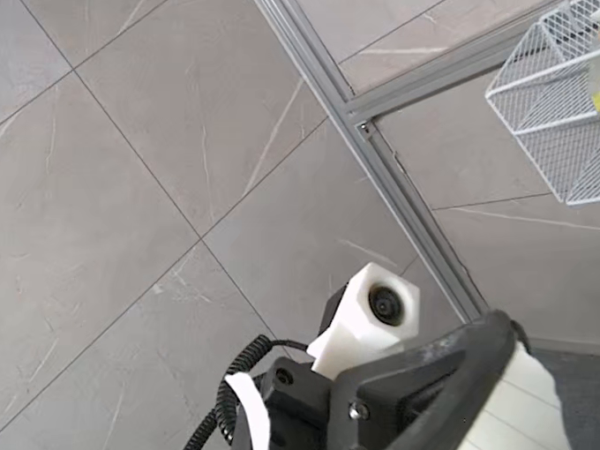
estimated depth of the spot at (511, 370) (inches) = 6.8
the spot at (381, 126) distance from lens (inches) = 34.6
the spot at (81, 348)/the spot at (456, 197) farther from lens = spot at (456, 197)
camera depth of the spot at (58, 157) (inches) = 27.6
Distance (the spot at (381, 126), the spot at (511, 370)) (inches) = 28.7
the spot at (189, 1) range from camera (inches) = 31.1
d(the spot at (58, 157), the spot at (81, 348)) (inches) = 8.5
